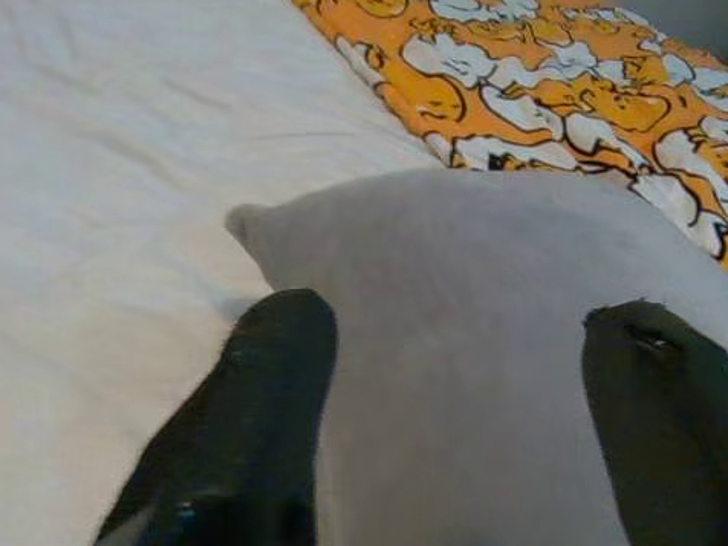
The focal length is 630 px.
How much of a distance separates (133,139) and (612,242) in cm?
40.2

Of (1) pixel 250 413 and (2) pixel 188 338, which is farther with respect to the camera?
(2) pixel 188 338

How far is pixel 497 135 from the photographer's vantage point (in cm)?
65.9

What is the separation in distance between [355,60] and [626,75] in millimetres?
444

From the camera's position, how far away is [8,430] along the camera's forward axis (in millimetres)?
304

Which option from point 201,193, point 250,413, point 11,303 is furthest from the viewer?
point 201,193

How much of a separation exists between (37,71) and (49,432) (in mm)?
396

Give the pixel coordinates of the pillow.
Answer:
(526, 415)

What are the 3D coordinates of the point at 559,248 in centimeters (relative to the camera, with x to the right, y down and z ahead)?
(8.3, -1.0, 26.0)

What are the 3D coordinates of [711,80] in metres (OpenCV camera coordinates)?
(0.589, -0.327, 1.017)

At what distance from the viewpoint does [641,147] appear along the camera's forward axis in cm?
73.9

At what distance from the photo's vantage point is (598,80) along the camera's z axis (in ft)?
2.907

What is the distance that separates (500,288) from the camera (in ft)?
0.805

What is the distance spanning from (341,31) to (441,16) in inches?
8.52

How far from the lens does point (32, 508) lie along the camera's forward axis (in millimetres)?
279

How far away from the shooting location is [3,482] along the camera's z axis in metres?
0.285

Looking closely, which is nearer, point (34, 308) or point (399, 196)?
point (399, 196)

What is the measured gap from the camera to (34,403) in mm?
319
